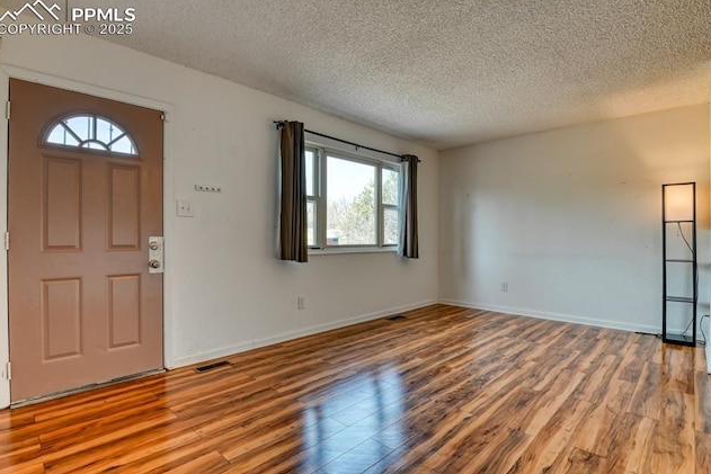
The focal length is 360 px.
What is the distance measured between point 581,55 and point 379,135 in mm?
2648

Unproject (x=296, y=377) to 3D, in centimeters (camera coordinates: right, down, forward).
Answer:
(-47, 114, 292)

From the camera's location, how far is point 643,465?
181 cm

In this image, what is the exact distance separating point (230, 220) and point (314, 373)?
1.64 m

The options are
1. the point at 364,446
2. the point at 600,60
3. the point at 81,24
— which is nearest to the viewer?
the point at 364,446

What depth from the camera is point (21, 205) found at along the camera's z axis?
2413 mm

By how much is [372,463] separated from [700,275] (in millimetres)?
4369

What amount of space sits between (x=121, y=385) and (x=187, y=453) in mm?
1250

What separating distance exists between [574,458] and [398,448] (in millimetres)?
902

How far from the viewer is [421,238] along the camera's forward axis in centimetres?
592

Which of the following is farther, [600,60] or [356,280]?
[356,280]

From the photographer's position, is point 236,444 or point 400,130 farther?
point 400,130

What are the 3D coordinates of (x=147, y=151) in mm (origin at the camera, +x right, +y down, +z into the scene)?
(-1715, -705, 2959)

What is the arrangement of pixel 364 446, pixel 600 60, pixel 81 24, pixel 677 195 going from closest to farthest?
pixel 364 446
pixel 81 24
pixel 600 60
pixel 677 195

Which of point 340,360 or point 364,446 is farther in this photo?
point 340,360

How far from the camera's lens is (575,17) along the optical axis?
2.44 metres

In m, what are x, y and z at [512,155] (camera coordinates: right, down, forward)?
(2.35, -1.22, 5.40)

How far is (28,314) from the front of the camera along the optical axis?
2.44 metres

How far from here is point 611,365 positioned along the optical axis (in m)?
3.21

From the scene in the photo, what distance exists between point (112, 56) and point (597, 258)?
221 inches

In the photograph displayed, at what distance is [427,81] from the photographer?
11.4ft

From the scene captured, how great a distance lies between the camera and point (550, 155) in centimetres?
504

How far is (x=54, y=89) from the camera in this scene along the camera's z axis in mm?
2538
